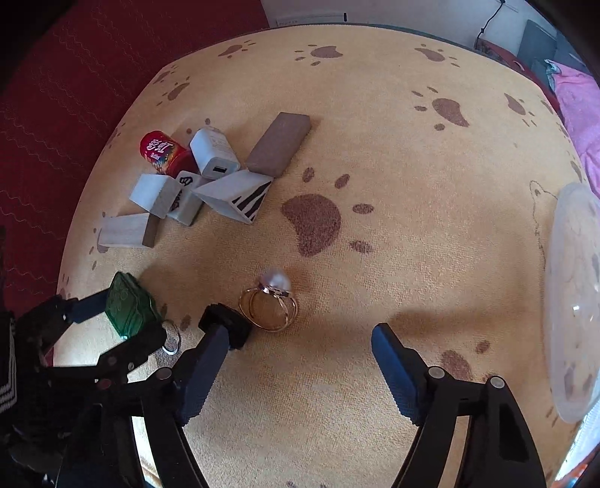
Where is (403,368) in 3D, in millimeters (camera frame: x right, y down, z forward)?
(40, 41, 78)

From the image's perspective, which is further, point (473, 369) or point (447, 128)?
point (447, 128)

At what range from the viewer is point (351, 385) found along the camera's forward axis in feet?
0.415

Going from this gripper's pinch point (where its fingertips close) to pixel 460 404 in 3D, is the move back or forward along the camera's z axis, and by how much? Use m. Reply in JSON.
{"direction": "back", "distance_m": 0.072}

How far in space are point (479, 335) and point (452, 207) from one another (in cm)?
9.1

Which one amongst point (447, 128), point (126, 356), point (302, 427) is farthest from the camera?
point (447, 128)

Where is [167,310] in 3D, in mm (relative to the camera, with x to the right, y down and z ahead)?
(-107, 37, 160)

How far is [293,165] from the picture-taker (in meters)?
0.164

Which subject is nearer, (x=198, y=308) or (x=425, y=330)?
(x=425, y=330)

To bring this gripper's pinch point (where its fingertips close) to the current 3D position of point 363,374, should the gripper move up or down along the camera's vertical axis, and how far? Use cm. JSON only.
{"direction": "down", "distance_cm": 3.0}

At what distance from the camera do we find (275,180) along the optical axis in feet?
0.537

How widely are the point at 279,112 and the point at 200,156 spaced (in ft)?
0.283

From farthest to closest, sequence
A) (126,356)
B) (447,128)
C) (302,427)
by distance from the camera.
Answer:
(447,128), (302,427), (126,356)

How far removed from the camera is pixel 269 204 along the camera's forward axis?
0.161m

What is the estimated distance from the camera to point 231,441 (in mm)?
130

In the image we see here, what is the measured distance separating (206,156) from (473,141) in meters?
0.226

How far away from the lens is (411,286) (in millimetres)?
132

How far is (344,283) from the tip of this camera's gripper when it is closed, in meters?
0.037

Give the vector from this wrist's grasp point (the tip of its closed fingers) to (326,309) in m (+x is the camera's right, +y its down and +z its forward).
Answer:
(0.014, -0.009, 0.010)

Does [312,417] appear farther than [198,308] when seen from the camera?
No

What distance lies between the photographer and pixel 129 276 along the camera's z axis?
5.84 inches

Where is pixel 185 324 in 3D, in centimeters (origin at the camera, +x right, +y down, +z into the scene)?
(-8.7, 4.5, 15.5)

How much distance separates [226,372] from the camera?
0.142m

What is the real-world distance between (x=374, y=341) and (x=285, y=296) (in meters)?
0.060

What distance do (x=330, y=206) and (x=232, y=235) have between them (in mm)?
72

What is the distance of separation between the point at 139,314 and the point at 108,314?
0.146 feet

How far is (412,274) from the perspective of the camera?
133mm
